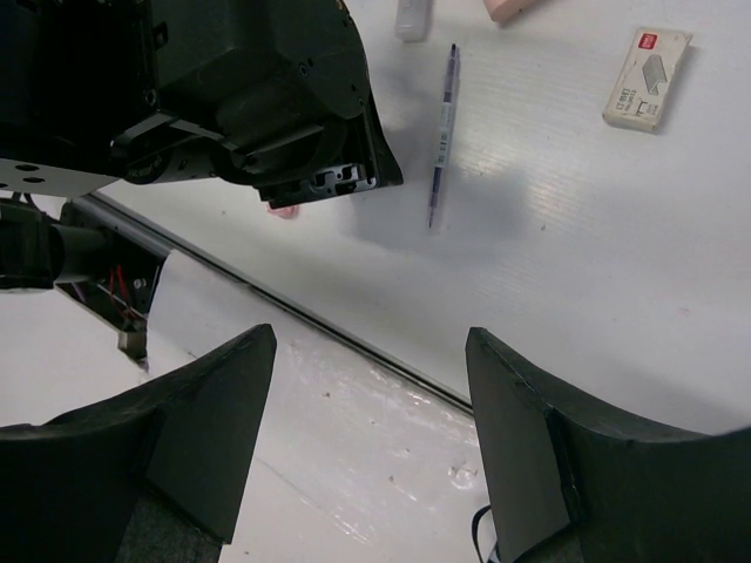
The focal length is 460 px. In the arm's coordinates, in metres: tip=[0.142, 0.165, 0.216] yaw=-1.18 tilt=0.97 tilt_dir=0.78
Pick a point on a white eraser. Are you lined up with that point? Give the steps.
White eraser: at (658, 49)
Going straight down, the gripper lands at: (518, 304)
Error right in the image ≈ 0.086 m
Error up in the image ≈ 0.155 m
Image right, in the arm's axes = (cos(yaw), sin(yaw)) = (cos(-1.18), sin(-1.18)) = (0.381, -0.925)
Image up, in the arm's axes = (-sin(yaw), cos(yaw)) = (0.925, 0.381)
Move = error right × image right + error up × image up = 0.086 × (0.381, -0.925) + 0.155 × (0.925, 0.381) = (0.176, -0.020) m
Target = tip + move = (0.142, 0.165) + (0.176, -0.020) = (0.318, 0.145) m
Distance to move = √(0.176² + (-0.020)²) = 0.177 m
Lined up (within 0.02 m)? 0.177 ≥ 0.02, so no
